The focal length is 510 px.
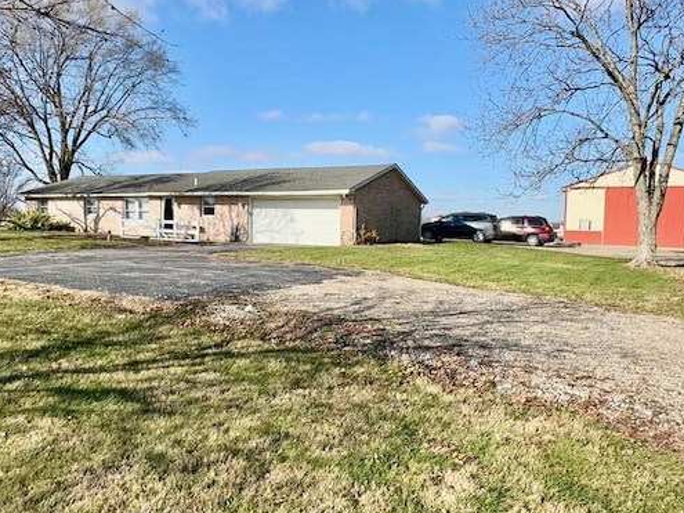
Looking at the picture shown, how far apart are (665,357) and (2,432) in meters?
6.18

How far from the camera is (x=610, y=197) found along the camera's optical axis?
3248 cm

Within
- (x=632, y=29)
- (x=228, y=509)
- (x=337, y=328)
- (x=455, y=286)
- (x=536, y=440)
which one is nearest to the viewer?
(x=228, y=509)

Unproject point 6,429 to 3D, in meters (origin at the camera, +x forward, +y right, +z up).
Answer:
(3.48, -2.20, -1.13)

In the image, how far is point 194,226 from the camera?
27.3 m

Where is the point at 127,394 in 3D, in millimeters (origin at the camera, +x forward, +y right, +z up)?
(4123, -1681, -1089)

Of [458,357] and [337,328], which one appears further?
[337,328]

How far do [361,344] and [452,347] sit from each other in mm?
1042

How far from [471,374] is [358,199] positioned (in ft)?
62.1

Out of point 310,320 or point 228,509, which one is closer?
point 228,509

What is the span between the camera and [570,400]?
4.18 metres

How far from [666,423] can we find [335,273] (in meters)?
9.65

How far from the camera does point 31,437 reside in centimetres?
335

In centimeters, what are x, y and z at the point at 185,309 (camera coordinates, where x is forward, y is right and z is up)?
(739, -220, -75)

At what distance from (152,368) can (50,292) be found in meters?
4.66

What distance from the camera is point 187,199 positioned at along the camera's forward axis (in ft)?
91.3

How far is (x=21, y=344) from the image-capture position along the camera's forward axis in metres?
5.45

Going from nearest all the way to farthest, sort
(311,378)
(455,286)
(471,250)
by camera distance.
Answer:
(311,378) → (455,286) → (471,250)

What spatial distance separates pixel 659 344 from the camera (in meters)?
6.13

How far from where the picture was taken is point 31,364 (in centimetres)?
484

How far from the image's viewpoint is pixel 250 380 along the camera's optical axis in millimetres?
4508

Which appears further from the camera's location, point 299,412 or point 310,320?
point 310,320

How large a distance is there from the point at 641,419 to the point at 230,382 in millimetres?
3325
